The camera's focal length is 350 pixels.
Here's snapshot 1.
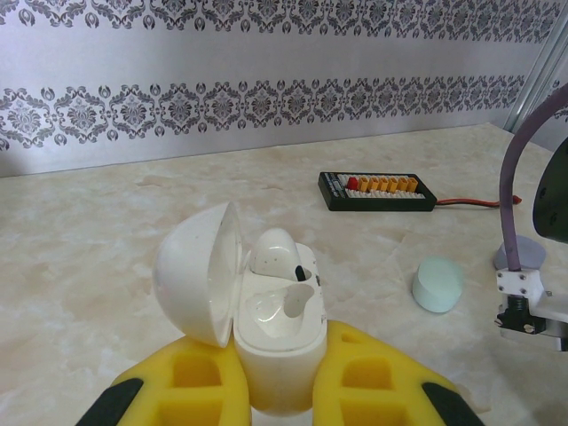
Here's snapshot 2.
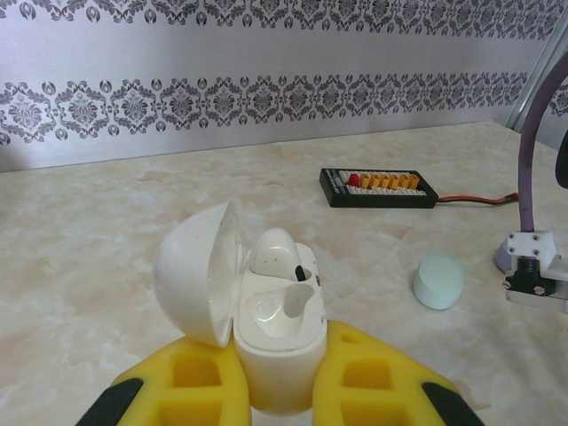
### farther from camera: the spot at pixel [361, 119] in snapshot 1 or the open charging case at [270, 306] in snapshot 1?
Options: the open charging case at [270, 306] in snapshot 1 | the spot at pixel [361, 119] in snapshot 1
the spot at pixel [361, 119] in snapshot 1

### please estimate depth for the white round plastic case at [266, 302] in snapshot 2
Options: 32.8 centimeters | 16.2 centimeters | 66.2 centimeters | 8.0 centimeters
8.0 centimeters

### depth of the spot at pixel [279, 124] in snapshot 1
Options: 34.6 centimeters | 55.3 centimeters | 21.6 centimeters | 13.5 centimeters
55.3 centimeters

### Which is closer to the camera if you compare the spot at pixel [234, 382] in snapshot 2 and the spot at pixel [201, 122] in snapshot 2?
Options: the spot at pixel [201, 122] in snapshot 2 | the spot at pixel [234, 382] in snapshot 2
the spot at pixel [234, 382] in snapshot 2

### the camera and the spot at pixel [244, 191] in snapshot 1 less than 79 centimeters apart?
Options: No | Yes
Yes

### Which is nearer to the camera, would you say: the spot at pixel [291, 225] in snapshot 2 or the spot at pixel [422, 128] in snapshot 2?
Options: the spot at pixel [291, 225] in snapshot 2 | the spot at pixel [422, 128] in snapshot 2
the spot at pixel [291, 225] in snapshot 2

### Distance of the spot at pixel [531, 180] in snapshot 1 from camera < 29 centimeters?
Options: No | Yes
No

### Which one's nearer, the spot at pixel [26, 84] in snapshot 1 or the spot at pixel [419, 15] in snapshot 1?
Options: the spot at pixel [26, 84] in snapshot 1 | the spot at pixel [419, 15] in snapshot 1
the spot at pixel [26, 84] in snapshot 1

